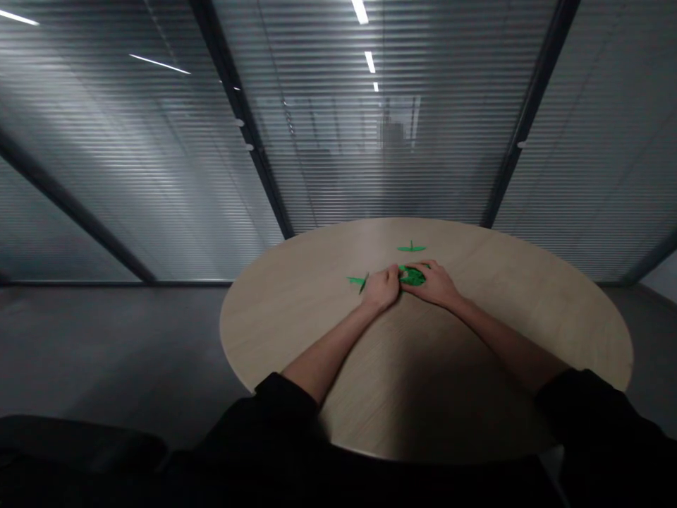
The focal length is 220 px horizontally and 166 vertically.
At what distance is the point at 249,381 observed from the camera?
33.6cm

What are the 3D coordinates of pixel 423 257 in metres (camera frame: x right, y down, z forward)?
(0.242, 0.013, 0.590)

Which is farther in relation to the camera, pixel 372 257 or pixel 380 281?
pixel 372 257

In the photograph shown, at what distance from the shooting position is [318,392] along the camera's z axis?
280 mm

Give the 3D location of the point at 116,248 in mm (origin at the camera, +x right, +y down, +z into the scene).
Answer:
(-2024, -67, 2526)

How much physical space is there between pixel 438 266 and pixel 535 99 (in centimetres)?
97.9

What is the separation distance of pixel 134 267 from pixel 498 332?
103.65 inches

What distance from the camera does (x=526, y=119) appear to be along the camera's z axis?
2.405 ft

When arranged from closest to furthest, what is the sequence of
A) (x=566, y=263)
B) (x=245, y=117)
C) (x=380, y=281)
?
(x=380, y=281) < (x=566, y=263) < (x=245, y=117)

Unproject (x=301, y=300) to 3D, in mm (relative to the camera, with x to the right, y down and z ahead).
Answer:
(-71, 128, 483)

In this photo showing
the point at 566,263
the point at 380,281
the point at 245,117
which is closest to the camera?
the point at 380,281

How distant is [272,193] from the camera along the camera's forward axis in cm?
117.0

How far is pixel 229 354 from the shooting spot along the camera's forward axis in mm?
390

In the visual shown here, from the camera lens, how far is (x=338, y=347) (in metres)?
0.32

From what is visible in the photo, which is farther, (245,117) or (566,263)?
(245,117)

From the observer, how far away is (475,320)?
323mm

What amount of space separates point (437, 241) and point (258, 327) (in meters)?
0.56

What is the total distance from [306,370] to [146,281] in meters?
2.14

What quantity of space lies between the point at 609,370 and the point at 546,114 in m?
1.15

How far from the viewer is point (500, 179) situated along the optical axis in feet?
3.00

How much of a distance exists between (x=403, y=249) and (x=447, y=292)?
277mm

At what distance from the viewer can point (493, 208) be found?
3.284 ft
